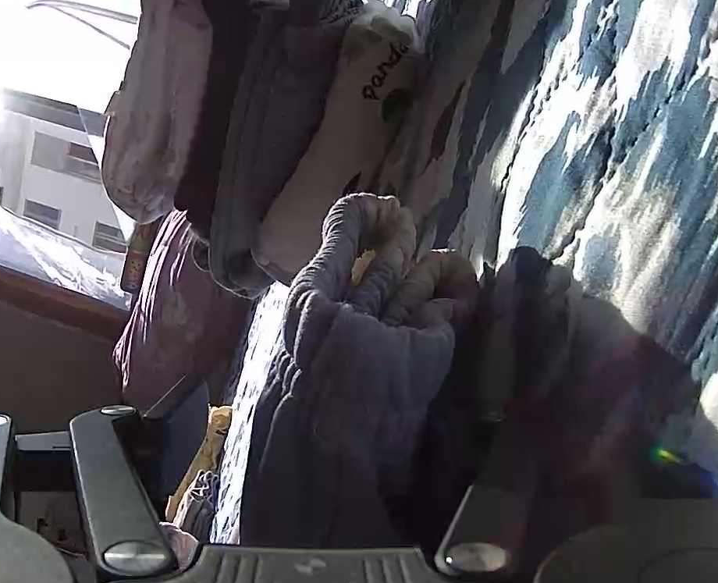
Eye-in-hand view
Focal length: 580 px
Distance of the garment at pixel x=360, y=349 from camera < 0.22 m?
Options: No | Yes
Yes
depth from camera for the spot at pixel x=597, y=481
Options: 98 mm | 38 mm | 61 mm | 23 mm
98 mm
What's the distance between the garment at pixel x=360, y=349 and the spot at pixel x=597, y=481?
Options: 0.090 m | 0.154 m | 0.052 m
0.052 m
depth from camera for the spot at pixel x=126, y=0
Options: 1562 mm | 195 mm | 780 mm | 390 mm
1562 mm
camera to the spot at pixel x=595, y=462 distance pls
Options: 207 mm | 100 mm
100 mm
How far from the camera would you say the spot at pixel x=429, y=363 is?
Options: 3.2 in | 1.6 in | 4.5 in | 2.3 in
4.5 in
